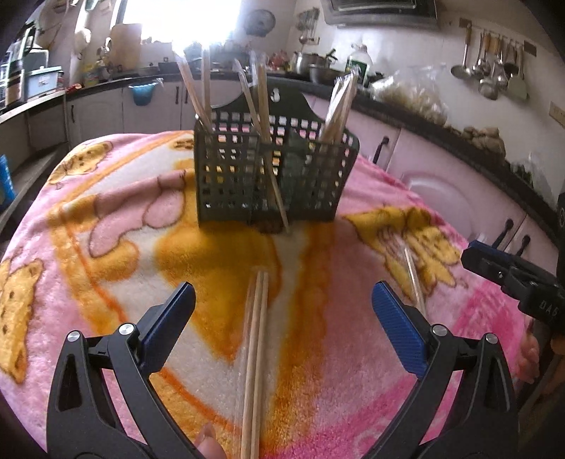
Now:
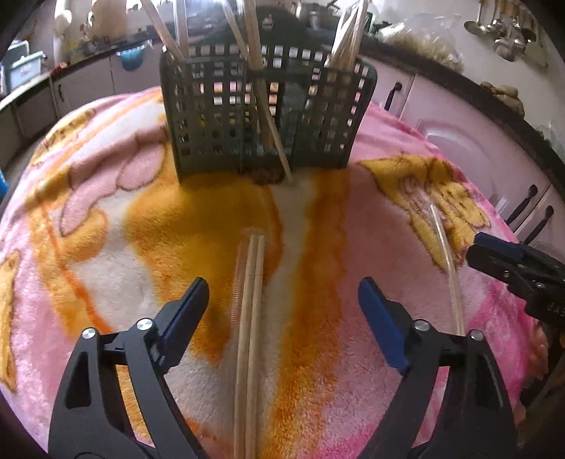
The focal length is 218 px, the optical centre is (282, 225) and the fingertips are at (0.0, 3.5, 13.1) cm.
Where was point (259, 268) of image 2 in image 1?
[264, 296]
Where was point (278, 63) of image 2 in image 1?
[281, 131]
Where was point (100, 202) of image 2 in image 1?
[129, 234]
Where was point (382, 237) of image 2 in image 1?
[360, 275]
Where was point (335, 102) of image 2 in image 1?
[325, 169]
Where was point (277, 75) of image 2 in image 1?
[281, 147]
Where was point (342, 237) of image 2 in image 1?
[327, 275]
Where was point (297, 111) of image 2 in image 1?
[295, 177]
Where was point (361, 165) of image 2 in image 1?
[346, 219]
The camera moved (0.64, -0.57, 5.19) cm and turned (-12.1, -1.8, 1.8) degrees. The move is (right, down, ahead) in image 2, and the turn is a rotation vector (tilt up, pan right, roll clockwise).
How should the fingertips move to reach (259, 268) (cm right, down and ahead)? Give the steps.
Match in image 1: (264, 296)
Lens distortion: too large to triangulate
Depth by eye ≈ 13.4 cm
Right of the camera = (x − centre x) × depth ÷ focal length = (259 − 282) × 13.4 ÷ 218 = -1.4 cm
Down from the camera = (y − centre y) × depth ÷ focal length = (268 − 225) × 13.4 ÷ 218 = 2.6 cm
From the fingertips = (right, down, depth) − fingertips = (-1.4, 2.6, 13.4) − (0.0, 3.5, 13.1) = (-1.4, -0.9, 0.3) cm
Between the fingers? maybe
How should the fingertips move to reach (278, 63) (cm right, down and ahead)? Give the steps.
Match in image 1: (281, 131)
Lens distortion: too large to triangulate
Depth by eye ≈ 18.1 cm
Right of the camera ≈ -0.4 cm
Down from the camera ≈ -16.8 cm
From the fingertips = (right, down, depth) − fingertips = (-0.4, -16.8, 18.1) − (0.0, 3.5, 13.1) = (-0.4, -20.3, 5.0) cm
Between the fingers? no
